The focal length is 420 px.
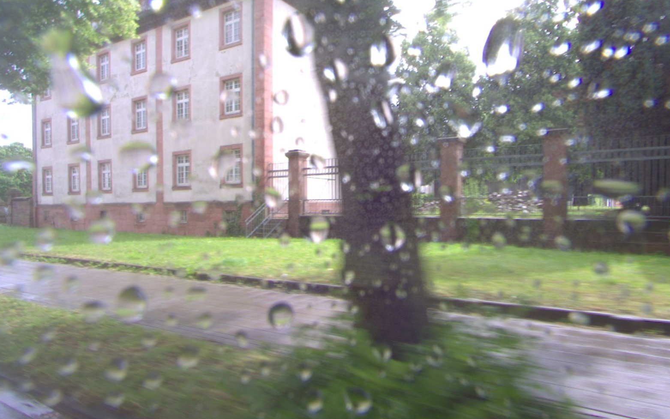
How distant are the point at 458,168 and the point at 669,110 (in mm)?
6110

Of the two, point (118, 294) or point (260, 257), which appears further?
point (260, 257)

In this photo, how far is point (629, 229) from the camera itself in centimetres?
1188

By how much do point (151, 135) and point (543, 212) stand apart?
21.0 meters

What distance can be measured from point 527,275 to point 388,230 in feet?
18.7

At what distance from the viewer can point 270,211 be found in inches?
781

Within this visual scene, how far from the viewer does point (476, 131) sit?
31611mm

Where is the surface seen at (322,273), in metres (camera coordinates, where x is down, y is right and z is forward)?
(1.16, -0.22, 7.91)

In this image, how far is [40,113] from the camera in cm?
3185

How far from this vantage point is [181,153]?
75.7 ft

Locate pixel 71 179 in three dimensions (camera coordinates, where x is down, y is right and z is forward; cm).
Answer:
(-200, -1810, 2949)

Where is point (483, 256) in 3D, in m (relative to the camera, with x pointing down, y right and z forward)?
(1.10, 3.62, 10.15)

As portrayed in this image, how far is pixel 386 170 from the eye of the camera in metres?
2.43

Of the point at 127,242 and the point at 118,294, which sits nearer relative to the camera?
the point at 118,294

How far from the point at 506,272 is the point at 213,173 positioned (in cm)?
1725

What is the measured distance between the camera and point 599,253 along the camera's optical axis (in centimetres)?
1129

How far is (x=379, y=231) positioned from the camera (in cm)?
238

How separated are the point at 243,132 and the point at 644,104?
15.9m

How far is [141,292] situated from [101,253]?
18.7 ft

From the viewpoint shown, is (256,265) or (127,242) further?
(127,242)

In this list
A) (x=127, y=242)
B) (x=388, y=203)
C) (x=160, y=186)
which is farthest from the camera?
(x=160, y=186)

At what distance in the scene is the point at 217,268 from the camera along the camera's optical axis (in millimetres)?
8908

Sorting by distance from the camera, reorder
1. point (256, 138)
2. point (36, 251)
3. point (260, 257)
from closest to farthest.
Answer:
point (260, 257) → point (36, 251) → point (256, 138)
